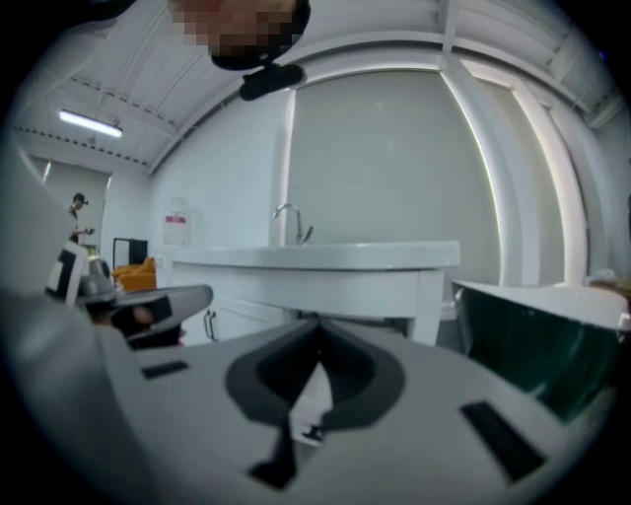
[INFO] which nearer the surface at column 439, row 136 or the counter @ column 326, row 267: counter @ column 326, row 267
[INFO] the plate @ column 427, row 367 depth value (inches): Not in view.
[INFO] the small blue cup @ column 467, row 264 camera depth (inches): No small blue cup visible.
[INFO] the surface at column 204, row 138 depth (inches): 53.1
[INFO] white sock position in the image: Not found.
